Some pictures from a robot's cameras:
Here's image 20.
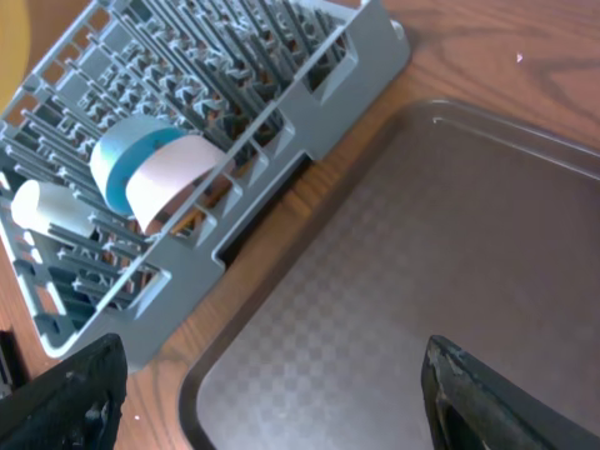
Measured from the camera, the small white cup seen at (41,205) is forty-seven centimetres away.
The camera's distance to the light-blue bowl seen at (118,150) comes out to thirty-nine centimetres.
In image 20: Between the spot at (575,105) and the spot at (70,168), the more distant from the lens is the spot at (70,168).
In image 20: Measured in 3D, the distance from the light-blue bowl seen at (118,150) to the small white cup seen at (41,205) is seventeen centimetres.
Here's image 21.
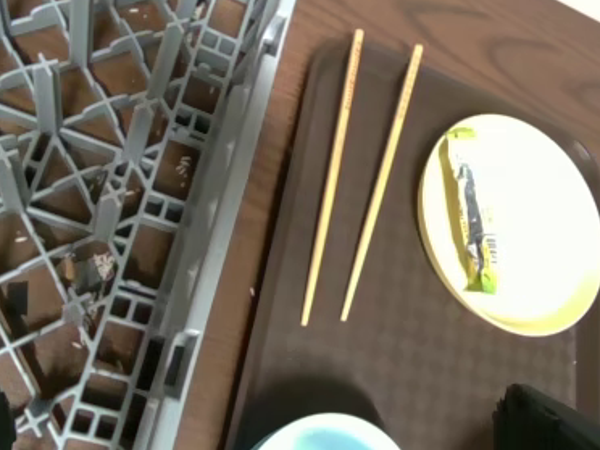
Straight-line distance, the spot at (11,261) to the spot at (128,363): nine centimetres.
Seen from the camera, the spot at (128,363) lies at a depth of thirty-one centimetres.
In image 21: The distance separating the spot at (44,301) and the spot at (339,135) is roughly twenty-four centimetres.
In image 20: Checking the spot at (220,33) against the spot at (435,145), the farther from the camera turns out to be the spot at (220,33).
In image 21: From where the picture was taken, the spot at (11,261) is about thirty centimetres away.
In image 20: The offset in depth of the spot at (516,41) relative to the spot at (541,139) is six centimetres.
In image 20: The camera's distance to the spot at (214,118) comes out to fifty-four centimetres.
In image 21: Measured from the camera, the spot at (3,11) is thirty centimetres away.
